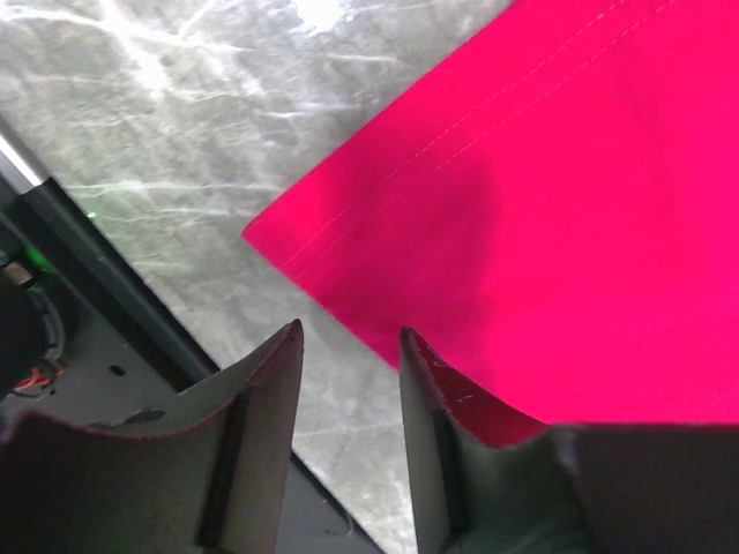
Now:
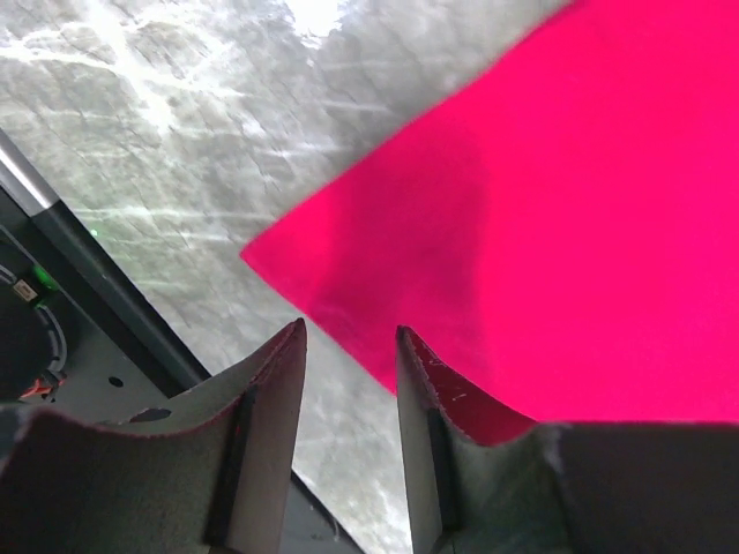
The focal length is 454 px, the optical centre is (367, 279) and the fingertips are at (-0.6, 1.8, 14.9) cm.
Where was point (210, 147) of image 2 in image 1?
[208, 110]
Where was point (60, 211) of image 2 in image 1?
[52, 189]
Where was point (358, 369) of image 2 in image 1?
[369, 354]
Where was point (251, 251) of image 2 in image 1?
[254, 225]
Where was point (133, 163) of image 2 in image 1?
[126, 132]
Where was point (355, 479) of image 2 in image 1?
[369, 470]
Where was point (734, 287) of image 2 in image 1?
out of view
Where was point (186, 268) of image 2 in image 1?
[186, 246]
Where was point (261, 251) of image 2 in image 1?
[265, 225]
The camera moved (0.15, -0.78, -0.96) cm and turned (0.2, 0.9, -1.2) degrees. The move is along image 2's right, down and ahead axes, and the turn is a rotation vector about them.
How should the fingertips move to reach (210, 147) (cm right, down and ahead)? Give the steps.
Same point in image 1: (208, 110)
Lens distortion: small
Without the rotation = (208, 110) rotated by (-0.2, -0.9, 1.2) degrees = (204, 107)
Parallax in y = 107 - 147 = -40 px
Pixels from centre = 107 - 279 = -172 px
Depth = (focal length * move down - pixels from centre * move ahead) / parallax = (454 * (-0.78) - (-172) * (-0.96)) / (-40) = (-354.12 - 165.12) / (-40) = -519.24 / (-40) = 13.0 cm
Right of the camera = (x - centre x) * depth / focal length = (210 - 367) * 13.0 / 454 = -4.5 cm
Down from the camera = (y - centre y) * depth / focal length = (147 - 279) * 13.0 / 454 = -3.8 cm
From the fingertips = (right, down, depth) - fingertips = (-4.5, -3.8, 13.0) - (-0.6, 1.8, 14.9) = (-3.9, -5.6, -1.9) cm
If I closed now, would that point be between the fingertips? no
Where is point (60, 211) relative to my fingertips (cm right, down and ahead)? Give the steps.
Same point in image 1: (52, 189)
Lens distortion: small
Without the rotation = (52, 189) rotated by (-0.2, -0.9, 1.2) degrees = (44, 183)
Parallax in y = 183 - 211 = -28 px
Pixels from centre = 183 - 279 = -96 px
Depth = (focal length * move down - pixels from centre * move ahead) / parallax = (454 * (-0.78) - (-96) * (-0.96)) / (-28) = (-354.12 - 92.16) / (-28) = -446.28 / (-28) = 15.9 cm
Right of the camera = (x - centre x) * depth / focal length = (60 - 367) * 15.9 / 454 = -10.8 cm
Down from the camera = (y - centre y) * depth / focal length = (211 - 279) * 15.9 / 454 = -2.4 cm
From the fingertips = (right, down, depth) - fingertips = (-10.8, -2.4, 15.9) - (-0.6, 1.8, 14.9) = (-10.2, -4.2, 1.0) cm
If I closed now, would that point be between the fingertips? no
